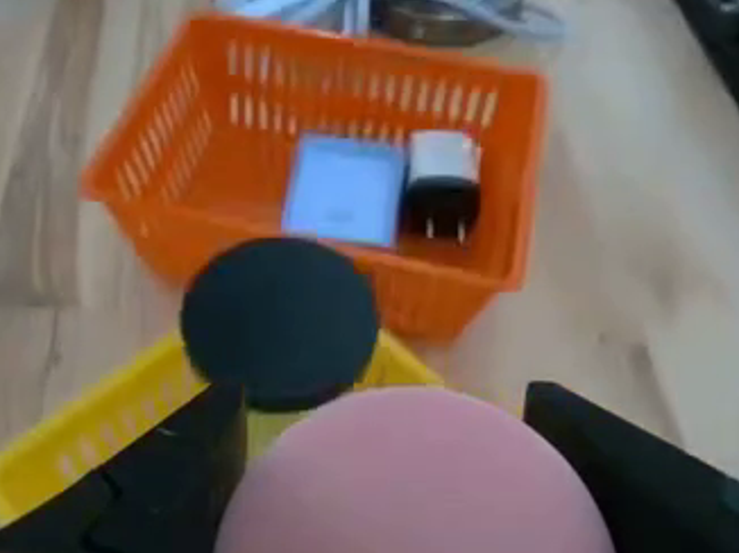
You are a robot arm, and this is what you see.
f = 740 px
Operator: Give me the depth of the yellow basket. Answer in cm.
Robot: 20.8
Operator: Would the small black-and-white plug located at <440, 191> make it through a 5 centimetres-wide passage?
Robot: Yes.
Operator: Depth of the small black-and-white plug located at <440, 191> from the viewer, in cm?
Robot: 29.2
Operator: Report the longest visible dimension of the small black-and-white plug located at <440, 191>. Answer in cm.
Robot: 4.6
